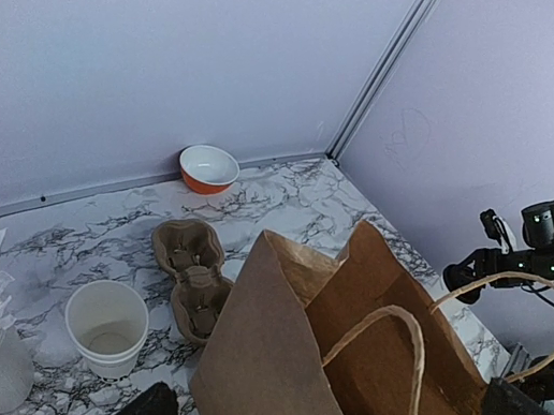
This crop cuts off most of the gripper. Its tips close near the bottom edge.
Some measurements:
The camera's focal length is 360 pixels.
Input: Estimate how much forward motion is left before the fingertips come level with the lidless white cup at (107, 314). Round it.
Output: About 0.21 metres.
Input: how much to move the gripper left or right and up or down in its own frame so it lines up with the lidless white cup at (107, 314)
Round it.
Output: It's 0.25 metres left and 0.16 metres down in the gripper's frame.
